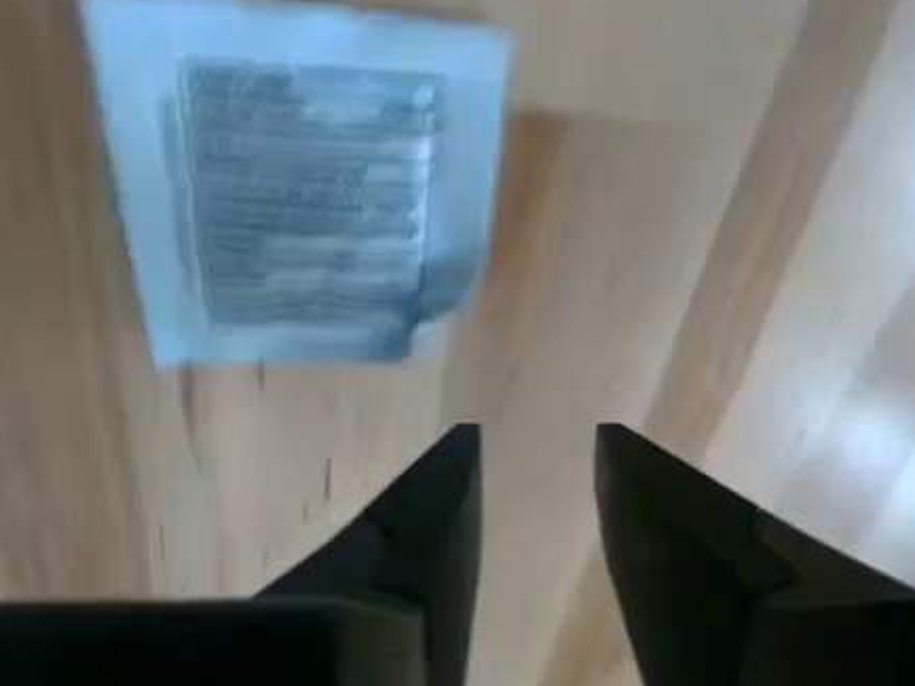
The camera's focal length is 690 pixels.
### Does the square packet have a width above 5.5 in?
No.

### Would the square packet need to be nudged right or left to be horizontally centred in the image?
Right.

